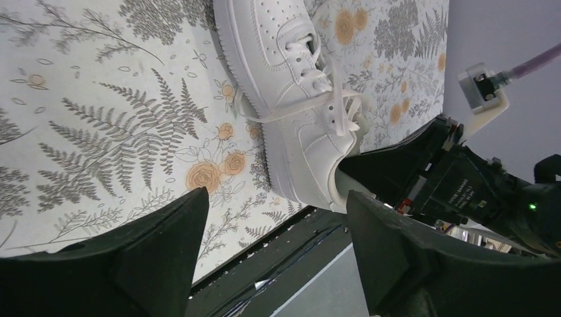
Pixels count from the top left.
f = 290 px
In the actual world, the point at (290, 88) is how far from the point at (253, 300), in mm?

My estimate is 292mm.

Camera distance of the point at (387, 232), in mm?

I'd say 93mm.

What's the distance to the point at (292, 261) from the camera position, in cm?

It's 43.5cm away.

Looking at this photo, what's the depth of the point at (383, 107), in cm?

Close to 52.0cm.

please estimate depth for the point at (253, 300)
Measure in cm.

Roughly 39.3cm from the viewpoint.

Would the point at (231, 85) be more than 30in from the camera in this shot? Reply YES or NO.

NO.

